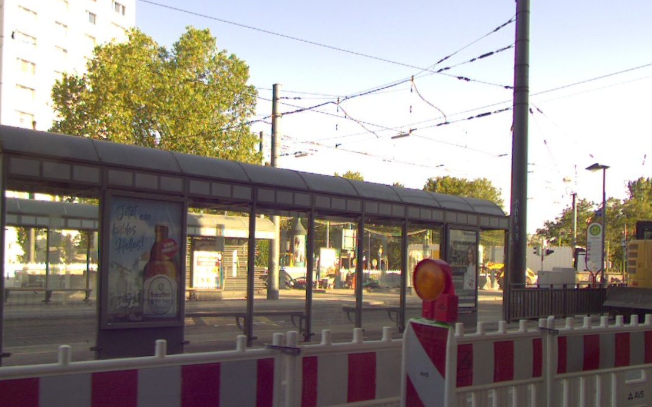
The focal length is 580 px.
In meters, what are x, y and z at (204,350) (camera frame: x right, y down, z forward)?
(-1.86, 2.14, 8.51)

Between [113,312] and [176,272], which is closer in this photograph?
[113,312]

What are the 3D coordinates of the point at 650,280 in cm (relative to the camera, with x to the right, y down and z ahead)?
(887, 209, 1720)

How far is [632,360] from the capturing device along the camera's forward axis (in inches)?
188

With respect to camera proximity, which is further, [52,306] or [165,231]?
[52,306]

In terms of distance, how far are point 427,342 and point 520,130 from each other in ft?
47.1

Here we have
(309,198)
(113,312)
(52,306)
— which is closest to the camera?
(113,312)

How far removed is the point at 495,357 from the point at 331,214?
30.9 feet

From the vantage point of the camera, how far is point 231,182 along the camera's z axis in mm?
9268

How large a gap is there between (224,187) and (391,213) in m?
4.21

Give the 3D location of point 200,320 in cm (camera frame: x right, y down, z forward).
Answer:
(-317, 283, 1417)

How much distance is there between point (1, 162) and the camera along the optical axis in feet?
22.3

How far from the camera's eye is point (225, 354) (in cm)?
846

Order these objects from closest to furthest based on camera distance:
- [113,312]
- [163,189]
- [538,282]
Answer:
1. [113,312]
2. [163,189]
3. [538,282]

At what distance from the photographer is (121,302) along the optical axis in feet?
25.5

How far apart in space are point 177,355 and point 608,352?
18.4ft

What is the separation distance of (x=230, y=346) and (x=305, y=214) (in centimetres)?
268

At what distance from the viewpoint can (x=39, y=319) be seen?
13.4 metres

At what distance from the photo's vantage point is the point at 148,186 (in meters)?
8.28

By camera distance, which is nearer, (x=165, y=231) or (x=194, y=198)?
(x=165, y=231)

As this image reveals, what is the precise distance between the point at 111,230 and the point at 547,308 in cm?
1256

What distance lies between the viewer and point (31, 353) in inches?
298

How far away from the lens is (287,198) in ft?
33.0
